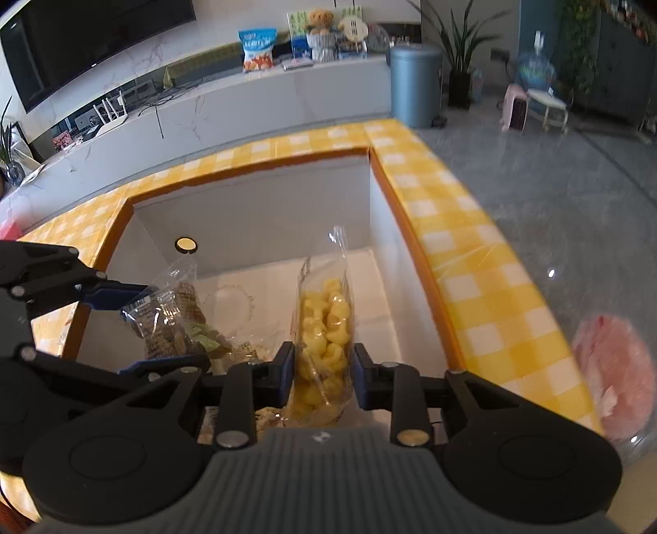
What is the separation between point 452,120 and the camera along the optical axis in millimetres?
1385

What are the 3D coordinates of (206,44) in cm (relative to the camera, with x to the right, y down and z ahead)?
(-61.1, -121.3, 118.2)

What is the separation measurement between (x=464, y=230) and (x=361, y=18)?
5.148 feet

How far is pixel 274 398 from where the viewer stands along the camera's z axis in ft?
0.300

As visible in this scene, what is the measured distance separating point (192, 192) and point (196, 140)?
139.7cm

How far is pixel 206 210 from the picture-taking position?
0.815ft

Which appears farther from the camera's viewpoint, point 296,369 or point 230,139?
point 230,139

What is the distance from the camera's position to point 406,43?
1.170 metres

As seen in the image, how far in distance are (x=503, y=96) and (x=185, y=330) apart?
2266mm

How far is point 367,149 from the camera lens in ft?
0.738

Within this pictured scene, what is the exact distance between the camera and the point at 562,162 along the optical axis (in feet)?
3.647

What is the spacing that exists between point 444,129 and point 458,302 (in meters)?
1.394

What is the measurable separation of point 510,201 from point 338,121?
0.916 m

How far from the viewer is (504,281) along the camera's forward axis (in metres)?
0.262

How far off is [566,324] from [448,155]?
0.851m

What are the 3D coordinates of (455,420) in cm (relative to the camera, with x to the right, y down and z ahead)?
(3.5, 3.8, 7.0)

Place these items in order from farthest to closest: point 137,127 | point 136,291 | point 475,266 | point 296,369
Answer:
point 137,127, point 475,266, point 136,291, point 296,369

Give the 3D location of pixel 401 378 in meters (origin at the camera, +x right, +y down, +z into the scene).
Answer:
(0.024, 0.031, 0.087)

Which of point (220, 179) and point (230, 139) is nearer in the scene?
point (220, 179)

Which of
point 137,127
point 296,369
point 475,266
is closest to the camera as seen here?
point 296,369

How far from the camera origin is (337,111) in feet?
4.570

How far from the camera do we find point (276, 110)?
134.5 cm
